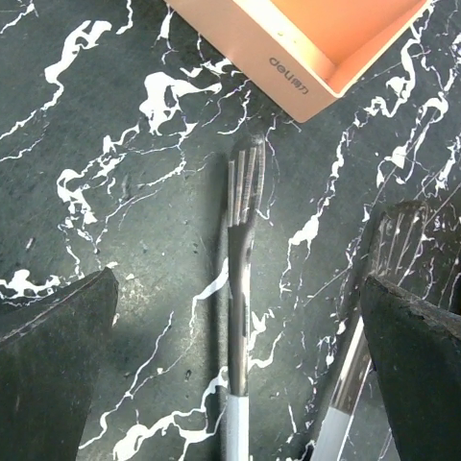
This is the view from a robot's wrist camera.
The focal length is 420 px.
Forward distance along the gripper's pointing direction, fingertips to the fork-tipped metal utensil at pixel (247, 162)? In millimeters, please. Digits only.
125
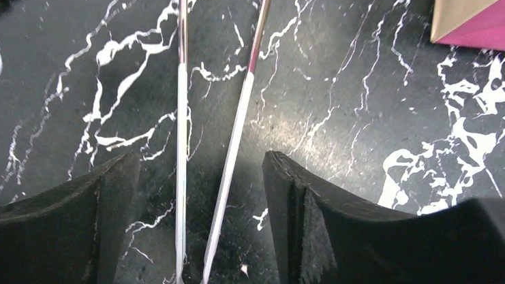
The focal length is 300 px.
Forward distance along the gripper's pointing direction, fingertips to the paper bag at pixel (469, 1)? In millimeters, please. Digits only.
70
